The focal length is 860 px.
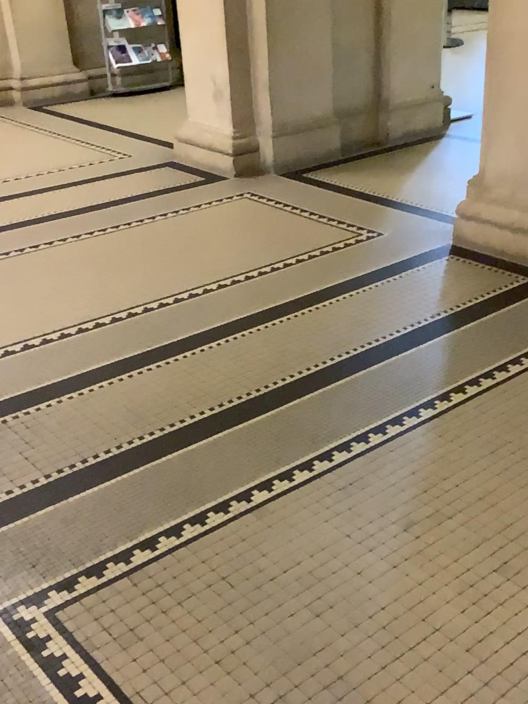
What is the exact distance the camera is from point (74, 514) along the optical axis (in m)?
2.44

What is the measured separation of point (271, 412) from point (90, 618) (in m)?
1.06

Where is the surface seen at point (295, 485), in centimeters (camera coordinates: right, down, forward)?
(9, 40, 251)

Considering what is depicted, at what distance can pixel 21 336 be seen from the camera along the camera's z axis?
360 centimetres

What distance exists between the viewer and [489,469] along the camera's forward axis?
99.4 inches

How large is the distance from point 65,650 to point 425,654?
2.68 feet

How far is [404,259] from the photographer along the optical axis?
422 cm

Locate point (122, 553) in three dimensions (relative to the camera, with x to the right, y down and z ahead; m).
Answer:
(-0.37, 0.54, 2.27)

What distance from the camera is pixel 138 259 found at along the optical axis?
4403 millimetres

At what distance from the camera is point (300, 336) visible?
3.47 meters

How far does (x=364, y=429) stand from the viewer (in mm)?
2773

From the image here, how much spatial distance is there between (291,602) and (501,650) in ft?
1.67

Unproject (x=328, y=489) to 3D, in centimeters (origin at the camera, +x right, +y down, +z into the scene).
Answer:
(19, 40, 248)

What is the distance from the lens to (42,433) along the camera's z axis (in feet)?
9.41

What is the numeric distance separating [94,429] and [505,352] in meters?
1.55

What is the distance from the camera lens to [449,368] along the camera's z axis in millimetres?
3143
